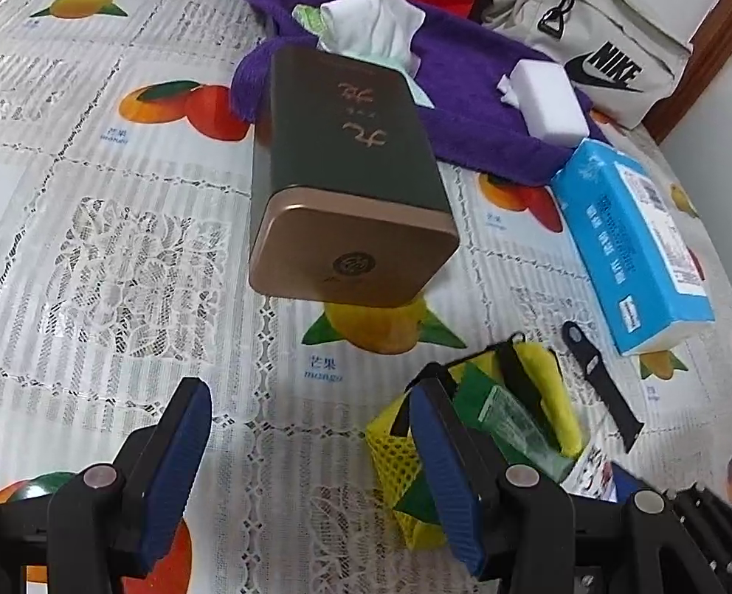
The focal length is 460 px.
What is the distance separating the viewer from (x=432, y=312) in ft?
0.772

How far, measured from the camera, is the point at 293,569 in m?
0.147

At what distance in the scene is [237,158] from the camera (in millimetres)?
236

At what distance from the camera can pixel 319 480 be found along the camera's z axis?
0.170 metres

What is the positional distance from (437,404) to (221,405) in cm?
9.8

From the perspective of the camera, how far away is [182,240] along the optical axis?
0.198 m

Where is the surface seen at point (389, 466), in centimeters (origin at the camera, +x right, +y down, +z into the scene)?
(1.0, 6.7, 17.2)

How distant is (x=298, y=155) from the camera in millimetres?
168

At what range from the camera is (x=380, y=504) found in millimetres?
174

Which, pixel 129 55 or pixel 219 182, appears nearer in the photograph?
pixel 219 182

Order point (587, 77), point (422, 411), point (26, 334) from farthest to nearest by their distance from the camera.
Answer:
point (587, 77), point (26, 334), point (422, 411)

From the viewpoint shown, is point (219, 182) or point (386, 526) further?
point (219, 182)

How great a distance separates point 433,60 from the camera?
39.2 cm

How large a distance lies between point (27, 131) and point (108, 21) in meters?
0.141

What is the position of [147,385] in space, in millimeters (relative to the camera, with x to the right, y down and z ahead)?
(-84, 36, 160)

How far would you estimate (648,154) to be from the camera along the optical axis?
0.557 m

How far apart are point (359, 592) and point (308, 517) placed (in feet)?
0.126

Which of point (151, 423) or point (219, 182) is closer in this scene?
point (151, 423)

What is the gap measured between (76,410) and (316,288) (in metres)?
0.115

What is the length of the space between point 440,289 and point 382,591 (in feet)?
0.512

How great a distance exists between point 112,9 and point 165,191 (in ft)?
0.701

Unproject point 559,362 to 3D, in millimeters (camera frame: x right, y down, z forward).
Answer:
(117, 40, 254)

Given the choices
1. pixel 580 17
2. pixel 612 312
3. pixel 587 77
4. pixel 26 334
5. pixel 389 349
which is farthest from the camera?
pixel 587 77
